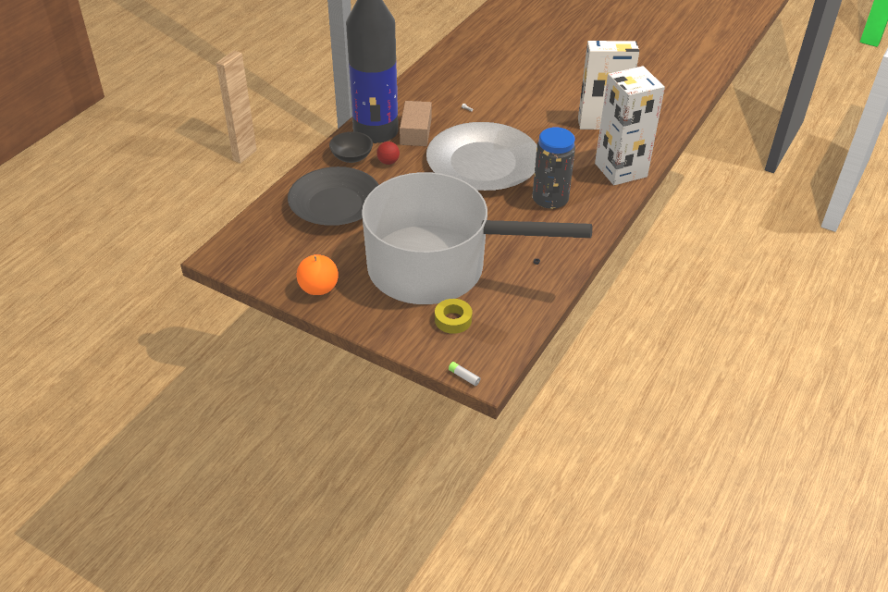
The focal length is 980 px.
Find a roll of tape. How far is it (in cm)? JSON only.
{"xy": [455, 308], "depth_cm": 154.6}
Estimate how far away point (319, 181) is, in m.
1.773
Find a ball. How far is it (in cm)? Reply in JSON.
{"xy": [388, 153], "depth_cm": 180.0}
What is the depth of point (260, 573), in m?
2.090
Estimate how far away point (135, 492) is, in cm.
223.4
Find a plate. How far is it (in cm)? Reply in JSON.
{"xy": [331, 195], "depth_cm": 175.7}
